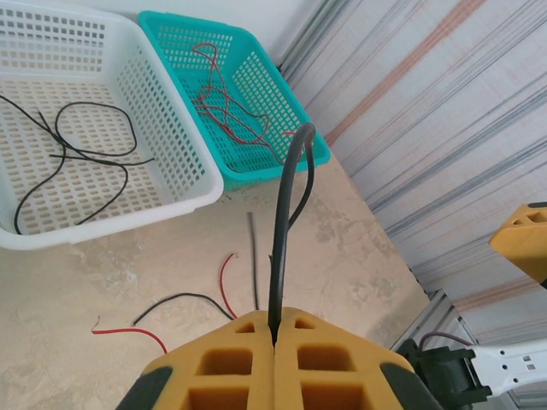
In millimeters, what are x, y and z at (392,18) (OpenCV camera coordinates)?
(276, -415, 741)

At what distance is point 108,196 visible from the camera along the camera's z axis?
1.514ft

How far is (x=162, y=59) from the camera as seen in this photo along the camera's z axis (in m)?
0.517

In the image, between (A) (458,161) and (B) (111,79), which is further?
(A) (458,161)

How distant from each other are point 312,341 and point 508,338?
873 millimetres

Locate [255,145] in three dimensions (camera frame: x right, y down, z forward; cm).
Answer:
(-3.1, -11.9, 69.3)

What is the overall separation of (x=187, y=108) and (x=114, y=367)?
35.2cm

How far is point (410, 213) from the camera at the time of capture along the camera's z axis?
2.658 ft

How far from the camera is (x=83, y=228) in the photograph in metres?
0.325

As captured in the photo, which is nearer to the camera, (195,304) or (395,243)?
(195,304)

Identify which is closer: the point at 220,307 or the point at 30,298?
the point at 30,298

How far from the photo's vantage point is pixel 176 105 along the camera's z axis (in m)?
0.486

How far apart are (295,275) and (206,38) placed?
491 millimetres

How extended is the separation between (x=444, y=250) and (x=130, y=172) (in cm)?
69.5

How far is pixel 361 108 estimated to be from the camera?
2.753ft

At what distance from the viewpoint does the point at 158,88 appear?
506 mm

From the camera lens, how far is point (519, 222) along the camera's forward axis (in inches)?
8.35
